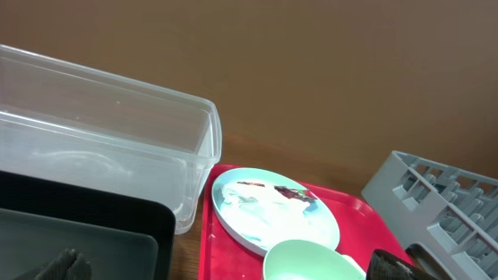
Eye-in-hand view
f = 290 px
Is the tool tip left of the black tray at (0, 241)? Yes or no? no
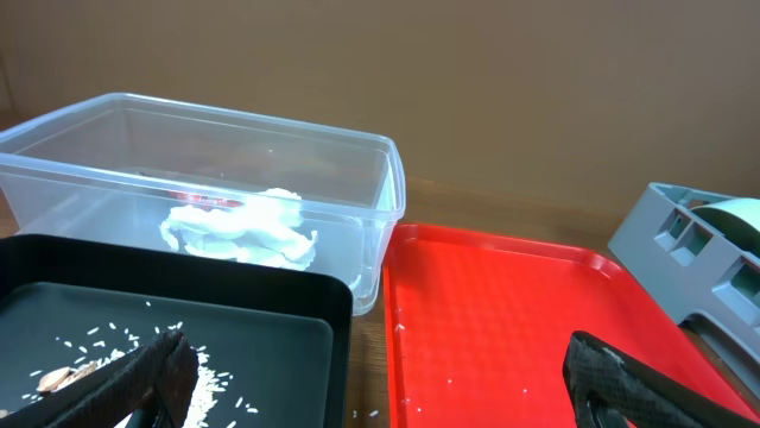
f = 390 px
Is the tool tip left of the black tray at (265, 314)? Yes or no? no
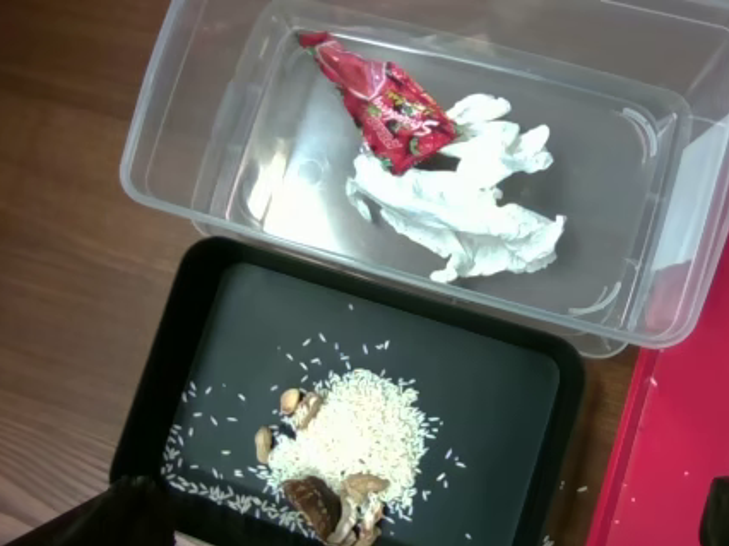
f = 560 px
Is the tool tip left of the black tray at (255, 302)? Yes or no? no
